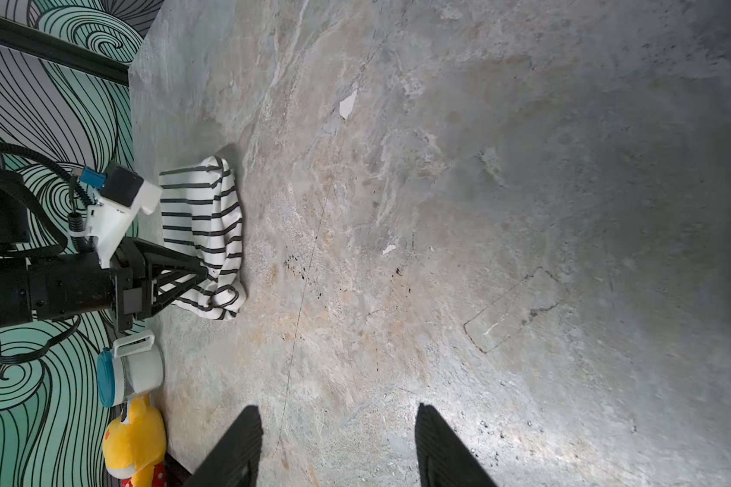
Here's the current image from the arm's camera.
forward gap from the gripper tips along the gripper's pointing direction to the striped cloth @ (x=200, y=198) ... 11.1 inches
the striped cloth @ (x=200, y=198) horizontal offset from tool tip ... 6.3 inches to the left
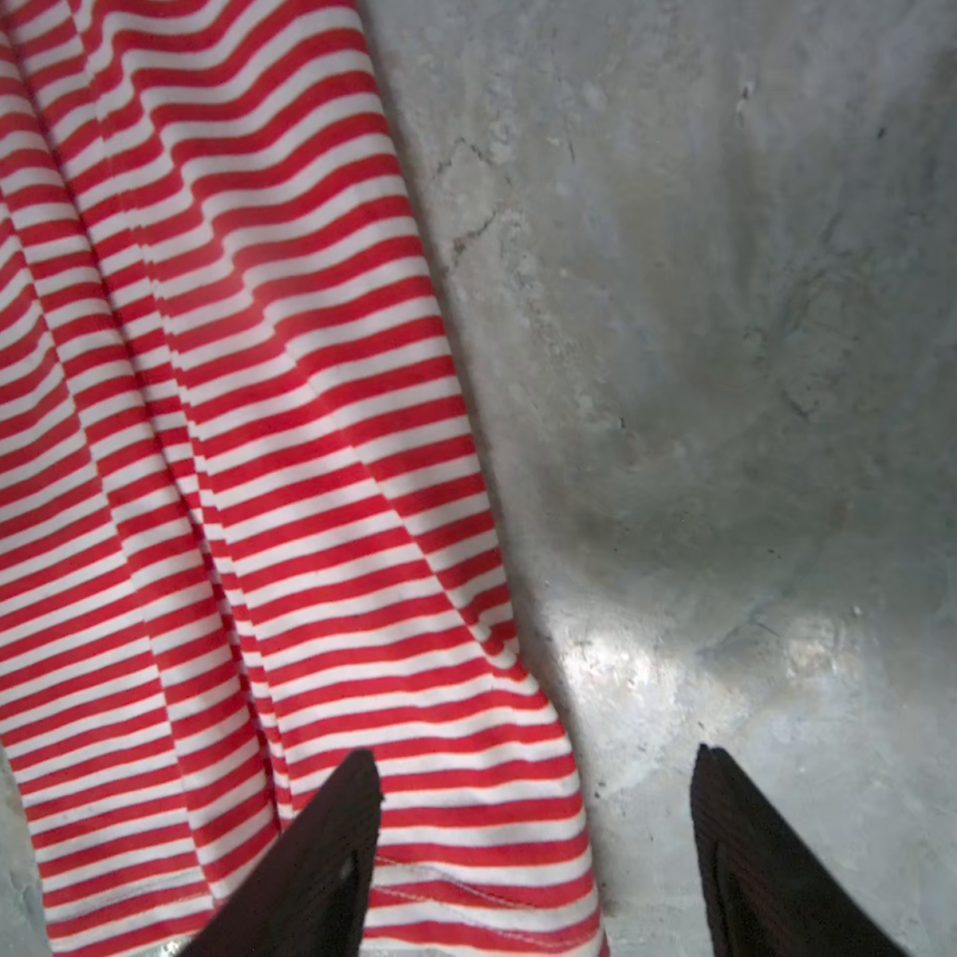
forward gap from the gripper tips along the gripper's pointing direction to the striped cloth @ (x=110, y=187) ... 4.6 inches
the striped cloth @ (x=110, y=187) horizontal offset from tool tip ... 4.8 inches to the left
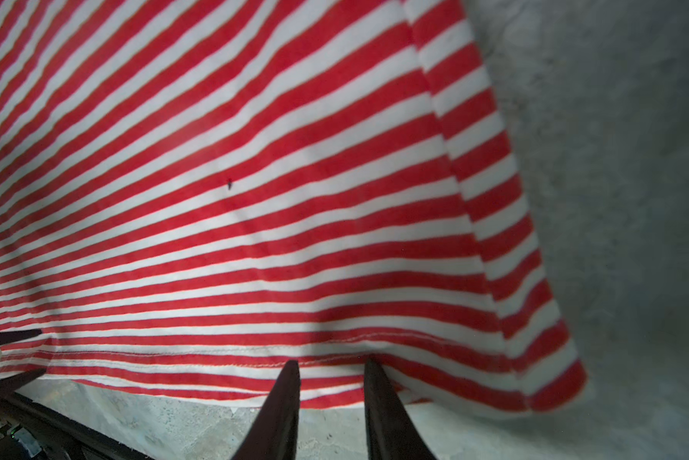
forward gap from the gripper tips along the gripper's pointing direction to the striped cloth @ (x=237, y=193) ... 1.0 inches
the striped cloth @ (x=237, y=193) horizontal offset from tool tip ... 1.2 inches to the left
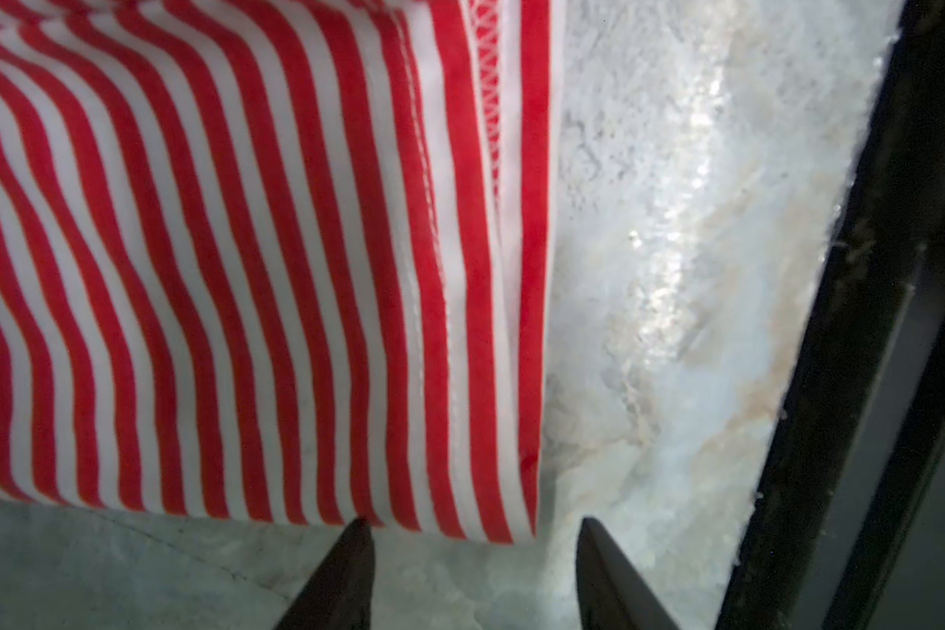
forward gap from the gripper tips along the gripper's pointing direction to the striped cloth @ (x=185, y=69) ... 1.0 inches
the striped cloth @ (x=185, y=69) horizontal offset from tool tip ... 1.9 inches to the left
